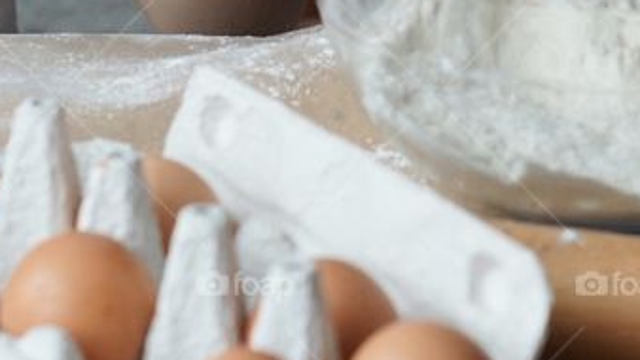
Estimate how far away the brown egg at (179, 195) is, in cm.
79.3
